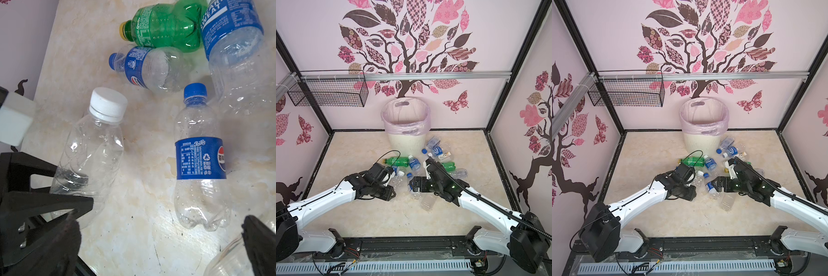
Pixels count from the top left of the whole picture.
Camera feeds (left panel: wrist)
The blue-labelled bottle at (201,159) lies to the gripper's right.
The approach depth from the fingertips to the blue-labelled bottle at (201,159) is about 3.3 inches.
